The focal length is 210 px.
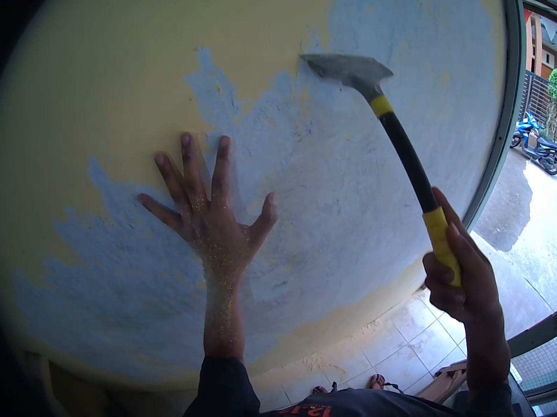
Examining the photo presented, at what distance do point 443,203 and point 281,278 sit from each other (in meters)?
0.33

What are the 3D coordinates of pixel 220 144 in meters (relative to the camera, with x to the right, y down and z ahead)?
(-0.062, -0.066, 0.212)

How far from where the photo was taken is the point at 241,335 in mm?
335

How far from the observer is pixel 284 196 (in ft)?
0.96

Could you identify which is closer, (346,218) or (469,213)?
(346,218)

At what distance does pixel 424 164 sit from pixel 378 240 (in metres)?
0.22

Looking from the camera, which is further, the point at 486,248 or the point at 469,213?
the point at 486,248

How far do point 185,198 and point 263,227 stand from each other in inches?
3.71

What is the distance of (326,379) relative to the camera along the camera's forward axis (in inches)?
42.68

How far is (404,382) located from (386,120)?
64.06 inches

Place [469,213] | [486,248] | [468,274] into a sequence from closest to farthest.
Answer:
1. [468,274]
2. [469,213]
3. [486,248]

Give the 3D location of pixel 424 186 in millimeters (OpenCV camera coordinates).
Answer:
(141, -21, 172)

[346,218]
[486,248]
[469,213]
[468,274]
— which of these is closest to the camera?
[468,274]

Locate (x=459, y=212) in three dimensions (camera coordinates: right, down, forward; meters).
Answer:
(0.781, 0.022, 0.683)

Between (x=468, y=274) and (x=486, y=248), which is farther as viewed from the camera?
(x=486, y=248)

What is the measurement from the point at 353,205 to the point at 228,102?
268 mm

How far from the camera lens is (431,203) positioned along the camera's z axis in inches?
6.68

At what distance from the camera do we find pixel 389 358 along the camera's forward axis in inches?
41.45

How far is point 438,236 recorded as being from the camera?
164mm

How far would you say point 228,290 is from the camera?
264mm

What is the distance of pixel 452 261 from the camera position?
0.15m

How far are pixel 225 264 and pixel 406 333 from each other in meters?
1.55

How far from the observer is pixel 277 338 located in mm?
675
